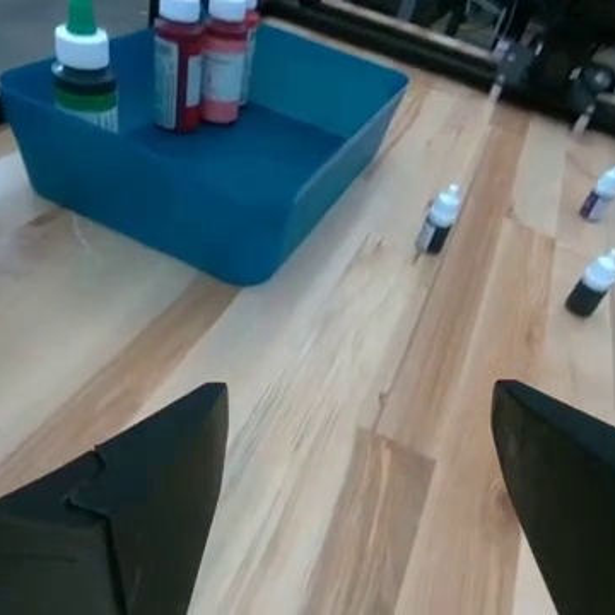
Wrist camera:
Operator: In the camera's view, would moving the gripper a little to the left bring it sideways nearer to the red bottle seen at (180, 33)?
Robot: yes
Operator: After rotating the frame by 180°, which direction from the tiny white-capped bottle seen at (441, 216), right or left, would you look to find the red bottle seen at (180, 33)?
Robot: right
